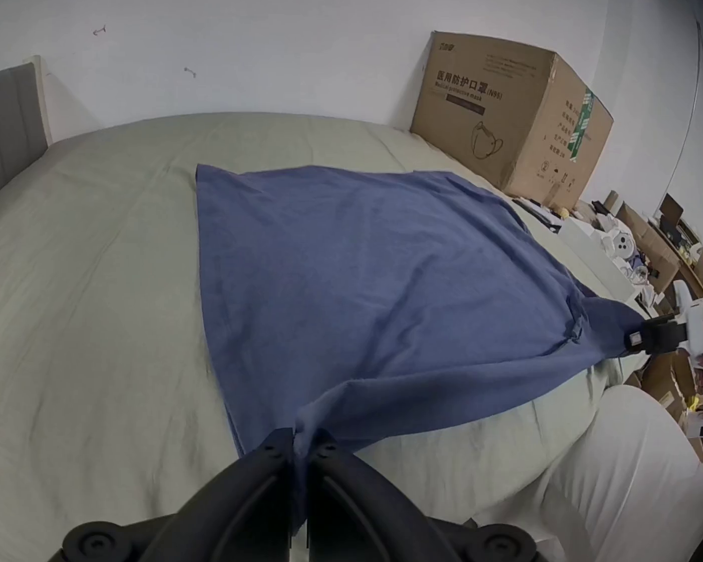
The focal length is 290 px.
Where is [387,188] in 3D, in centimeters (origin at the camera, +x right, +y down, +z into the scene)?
(6.9, -16.9, 50.6)

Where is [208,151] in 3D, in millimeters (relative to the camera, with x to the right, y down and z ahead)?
(-286, -280, 508)

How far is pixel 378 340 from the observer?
241mm

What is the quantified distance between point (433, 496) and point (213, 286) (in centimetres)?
25.3

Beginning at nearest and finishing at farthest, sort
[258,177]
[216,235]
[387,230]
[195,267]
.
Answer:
[195,267], [216,235], [387,230], [258,177]

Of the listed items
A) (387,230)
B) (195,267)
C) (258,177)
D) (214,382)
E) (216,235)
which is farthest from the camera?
(258,177)

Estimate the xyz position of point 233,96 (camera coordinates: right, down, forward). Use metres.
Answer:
(-0.396, -0.696, 0.852)

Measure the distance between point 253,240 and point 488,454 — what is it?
0.314 metres

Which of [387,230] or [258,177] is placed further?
[258,177]

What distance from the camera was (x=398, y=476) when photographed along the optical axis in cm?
16.3

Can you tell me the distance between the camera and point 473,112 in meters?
0.856

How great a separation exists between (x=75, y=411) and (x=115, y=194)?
14.31 inches

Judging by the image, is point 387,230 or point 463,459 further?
point 387,230

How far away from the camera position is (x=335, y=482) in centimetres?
6.9

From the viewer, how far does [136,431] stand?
0.132m

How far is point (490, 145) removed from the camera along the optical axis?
2.710 feet

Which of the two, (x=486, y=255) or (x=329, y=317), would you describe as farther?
(x=486, y=255)

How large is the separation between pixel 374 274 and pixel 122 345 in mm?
253

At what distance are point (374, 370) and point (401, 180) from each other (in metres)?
0.439

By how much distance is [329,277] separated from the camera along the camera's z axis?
11.27 inches

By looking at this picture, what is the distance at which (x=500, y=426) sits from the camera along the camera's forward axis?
211 mm

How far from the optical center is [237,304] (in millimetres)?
233

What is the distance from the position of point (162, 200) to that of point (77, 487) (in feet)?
1.221
